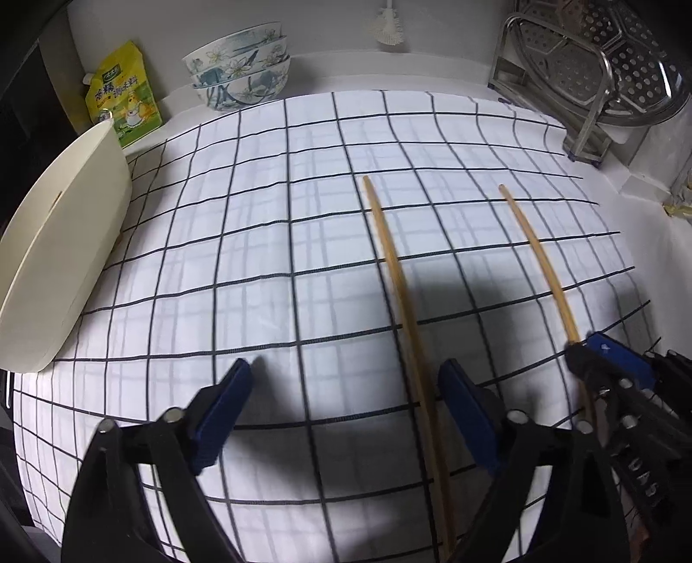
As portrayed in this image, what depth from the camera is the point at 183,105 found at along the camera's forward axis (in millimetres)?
276

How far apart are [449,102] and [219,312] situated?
10.55 inches

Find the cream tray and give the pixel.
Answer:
(65,260)

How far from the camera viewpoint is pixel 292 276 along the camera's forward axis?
14.3 cm

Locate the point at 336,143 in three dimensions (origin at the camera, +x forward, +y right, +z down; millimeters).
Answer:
(199, -8, -123)

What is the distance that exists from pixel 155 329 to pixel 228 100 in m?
0.234

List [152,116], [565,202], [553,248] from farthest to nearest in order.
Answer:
[152,116] → [565,202] → [553,248]

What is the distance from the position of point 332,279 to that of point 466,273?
0.251 ft

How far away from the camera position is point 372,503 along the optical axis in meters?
0.090

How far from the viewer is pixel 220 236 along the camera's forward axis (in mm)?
158

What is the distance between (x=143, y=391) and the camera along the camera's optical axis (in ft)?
0.367

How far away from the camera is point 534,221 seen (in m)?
0.159

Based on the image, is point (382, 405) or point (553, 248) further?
point (553, 248)

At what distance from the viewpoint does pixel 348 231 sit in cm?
15.5

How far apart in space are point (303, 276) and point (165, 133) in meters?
0.333

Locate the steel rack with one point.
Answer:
(597,87)

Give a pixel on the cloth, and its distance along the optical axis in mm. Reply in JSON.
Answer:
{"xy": [260, 243], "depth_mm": 153}

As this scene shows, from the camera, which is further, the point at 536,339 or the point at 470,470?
the point at 536,339

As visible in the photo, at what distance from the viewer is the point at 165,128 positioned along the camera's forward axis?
10.51 inches

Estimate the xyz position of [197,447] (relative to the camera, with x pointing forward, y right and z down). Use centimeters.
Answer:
(5.8, -4.3, 4.6)
